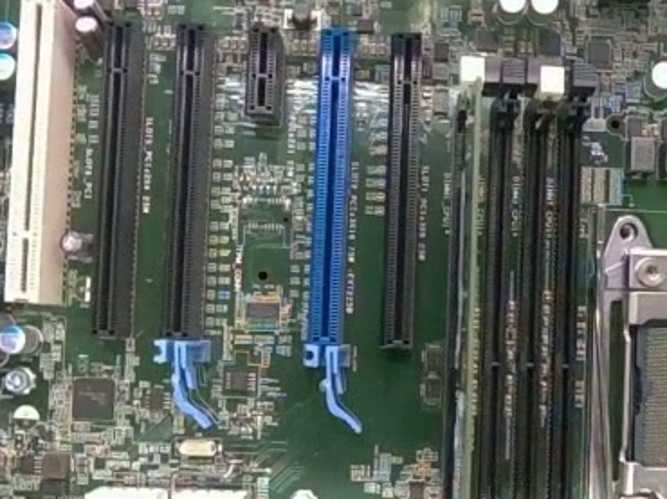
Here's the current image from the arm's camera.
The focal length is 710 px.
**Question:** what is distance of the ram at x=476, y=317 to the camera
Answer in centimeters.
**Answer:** ~20cm

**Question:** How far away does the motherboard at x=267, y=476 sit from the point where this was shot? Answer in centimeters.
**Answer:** ~20cm

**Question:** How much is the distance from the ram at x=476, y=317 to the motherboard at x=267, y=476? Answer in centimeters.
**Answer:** ~8cm

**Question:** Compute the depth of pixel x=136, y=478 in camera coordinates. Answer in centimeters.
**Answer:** ~21cm

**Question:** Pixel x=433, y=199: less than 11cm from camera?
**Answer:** No

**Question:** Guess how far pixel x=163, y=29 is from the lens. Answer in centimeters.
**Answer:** ~23cm

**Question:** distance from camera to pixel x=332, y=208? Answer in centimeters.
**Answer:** ~20cm

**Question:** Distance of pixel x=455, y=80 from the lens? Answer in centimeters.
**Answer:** ~21cm

